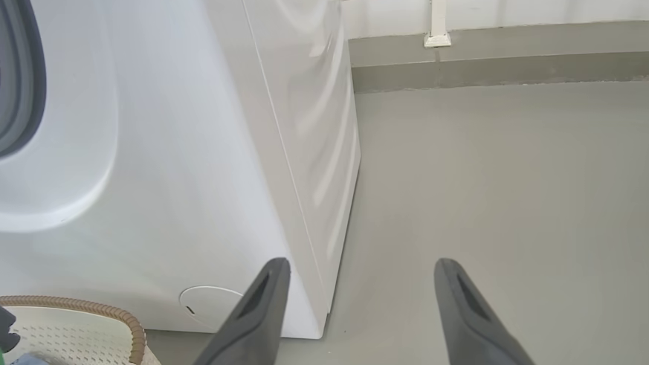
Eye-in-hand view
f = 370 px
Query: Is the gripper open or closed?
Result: It's open.
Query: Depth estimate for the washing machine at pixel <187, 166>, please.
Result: 283 millimeters
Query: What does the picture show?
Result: A gripper's two dark grey fingers point over a plain grey floor beside a white front-loading washing machine, with part of a pale basket with a brown rim at the lower left.
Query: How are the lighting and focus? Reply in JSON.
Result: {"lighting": "bright and even", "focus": "slightly soft"}
